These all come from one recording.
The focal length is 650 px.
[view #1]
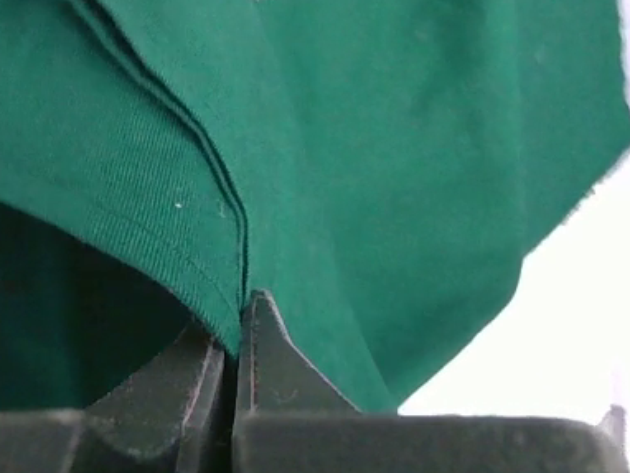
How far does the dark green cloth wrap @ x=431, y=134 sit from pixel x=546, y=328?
35.0cm
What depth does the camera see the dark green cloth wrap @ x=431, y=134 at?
38.4cm
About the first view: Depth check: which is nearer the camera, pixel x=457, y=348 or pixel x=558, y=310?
pixel x=457, y=348
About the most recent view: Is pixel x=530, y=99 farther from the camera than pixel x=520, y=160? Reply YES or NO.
YES
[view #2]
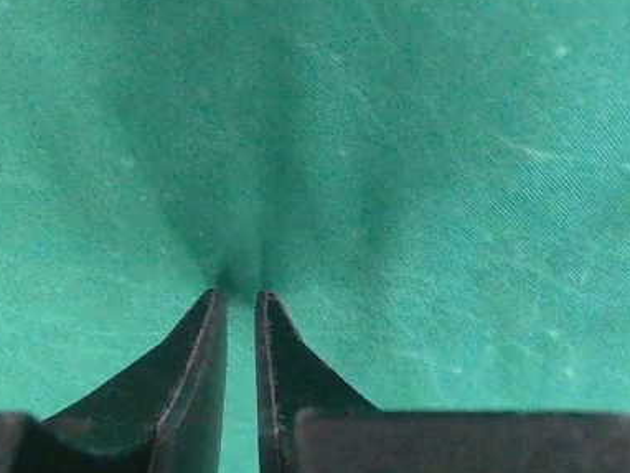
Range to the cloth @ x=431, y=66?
12.6cm
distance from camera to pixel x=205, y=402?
8.5cm
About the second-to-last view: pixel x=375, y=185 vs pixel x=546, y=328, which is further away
pixel x=546, y=328
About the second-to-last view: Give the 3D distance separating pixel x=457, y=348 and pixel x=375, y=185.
12.0cm
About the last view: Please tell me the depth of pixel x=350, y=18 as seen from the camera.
12.2cm
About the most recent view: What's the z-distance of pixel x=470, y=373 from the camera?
16.6cm
